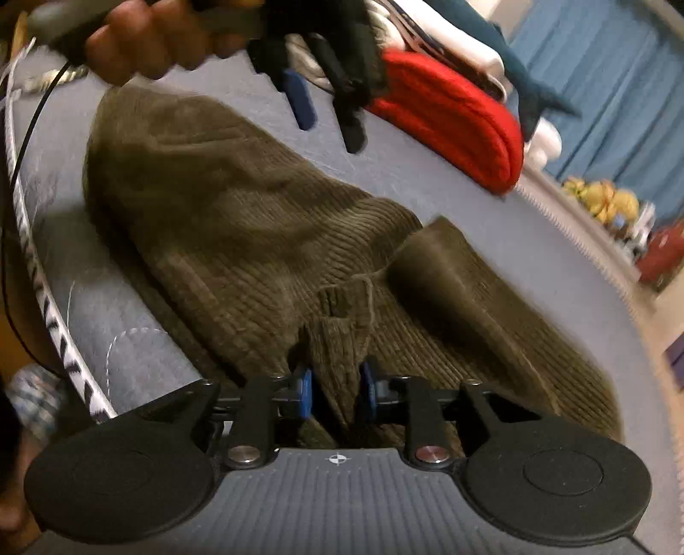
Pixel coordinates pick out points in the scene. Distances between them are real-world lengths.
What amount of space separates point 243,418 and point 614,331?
0.976 meters

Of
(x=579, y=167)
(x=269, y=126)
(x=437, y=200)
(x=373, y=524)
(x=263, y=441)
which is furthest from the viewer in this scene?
(x=579, y=167)

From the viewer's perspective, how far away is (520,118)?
2.826 ft

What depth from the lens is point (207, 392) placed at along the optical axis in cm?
8.3

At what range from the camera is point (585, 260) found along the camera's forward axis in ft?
3.492

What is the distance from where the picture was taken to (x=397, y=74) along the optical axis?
2.663ft

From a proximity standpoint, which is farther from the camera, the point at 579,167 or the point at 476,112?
the point at 579,167

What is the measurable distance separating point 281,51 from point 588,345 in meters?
0.641

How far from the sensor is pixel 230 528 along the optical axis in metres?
0.037

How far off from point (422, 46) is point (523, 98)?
38.7cm

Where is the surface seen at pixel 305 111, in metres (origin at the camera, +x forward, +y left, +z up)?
(0.208, 0.026, 0.129)

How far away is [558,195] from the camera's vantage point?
3.870 ft

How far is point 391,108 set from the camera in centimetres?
89.4

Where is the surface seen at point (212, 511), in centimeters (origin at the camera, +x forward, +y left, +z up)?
(4.0, 2.1, -3.7)

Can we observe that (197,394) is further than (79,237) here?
No

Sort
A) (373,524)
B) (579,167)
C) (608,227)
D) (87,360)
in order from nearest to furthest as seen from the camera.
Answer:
(373,524) → (87,360) → (608,227) → (579,167)

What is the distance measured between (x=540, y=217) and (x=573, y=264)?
0.289m

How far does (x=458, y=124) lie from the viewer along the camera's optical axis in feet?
2.626

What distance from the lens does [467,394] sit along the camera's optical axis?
0.275 ft

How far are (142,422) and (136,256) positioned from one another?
15.7cm

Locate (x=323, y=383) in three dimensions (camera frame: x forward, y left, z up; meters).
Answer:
(0.127, 0.007, -0.039)

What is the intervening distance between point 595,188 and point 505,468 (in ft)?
5.897

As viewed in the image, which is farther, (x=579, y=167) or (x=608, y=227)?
(x=579, y=167)
